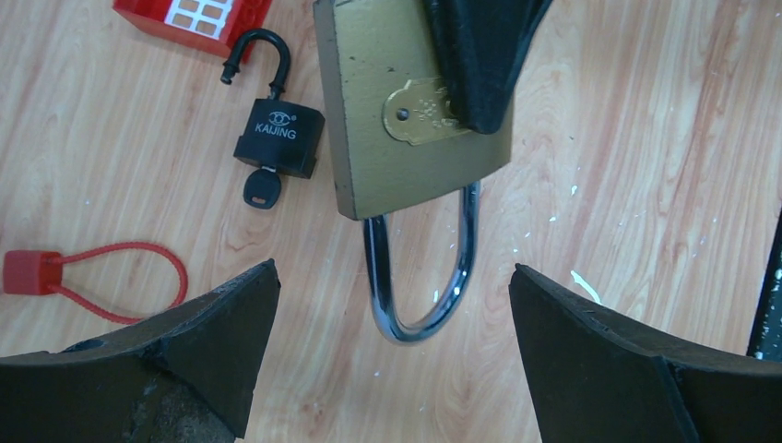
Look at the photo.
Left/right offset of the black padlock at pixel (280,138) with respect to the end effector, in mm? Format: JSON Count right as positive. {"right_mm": -82}
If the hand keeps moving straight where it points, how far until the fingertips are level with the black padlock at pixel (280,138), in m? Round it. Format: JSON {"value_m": 0.14}
